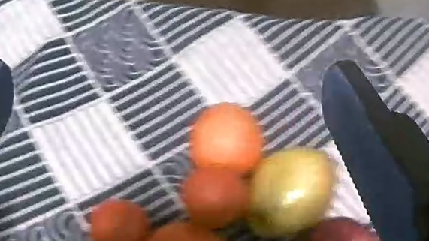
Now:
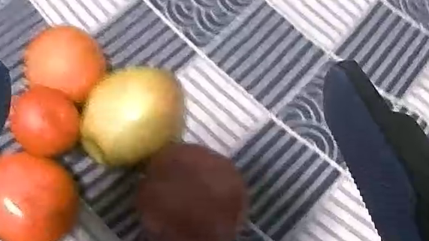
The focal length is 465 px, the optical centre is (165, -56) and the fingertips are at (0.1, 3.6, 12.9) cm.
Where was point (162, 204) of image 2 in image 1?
out of view
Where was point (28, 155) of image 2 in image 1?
[193, 225]
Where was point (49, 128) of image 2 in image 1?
[219, 202]
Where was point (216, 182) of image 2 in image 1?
out of view
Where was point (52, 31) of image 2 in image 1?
[216, 108]
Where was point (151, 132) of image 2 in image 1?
[311, 209]
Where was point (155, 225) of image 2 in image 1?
out of view
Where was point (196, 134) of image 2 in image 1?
[339, 209]
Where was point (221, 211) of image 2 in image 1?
out of view
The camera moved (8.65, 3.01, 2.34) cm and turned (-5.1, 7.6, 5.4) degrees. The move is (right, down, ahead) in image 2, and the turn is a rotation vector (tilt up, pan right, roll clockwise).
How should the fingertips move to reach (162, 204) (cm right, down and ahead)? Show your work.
Same point in image 1: out of view, so can't triangulate
Depth by eye ≈ 23.3 cm
Right of the camera ≈ -0.2 cm
Down from the camera ≈ 14.7 cm
From the fingertips = (right, down, depth) - fingertips = (-0.2, 14.7, 23.3) - (0.1, 3.6, 12.9) = (-0.3, 11.1, 10.4) cm
Between the fingers? no
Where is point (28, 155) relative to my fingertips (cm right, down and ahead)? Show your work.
Same point in image 1: (193, 225)
Lens distortion: too large to triangulate
Depth by eye ≈ 26.2 cm
Right of the camera ≈ -8.7 cm
Down from the camera ≈ 13.2 cm
From the fingertips = (right, down, depth) - fingertips = (-8.7, 13.2, 26.2) - (0.1, 3.6, 12.9) = (-8.8, 9.6, 13.3) cm
Between the fingers? no
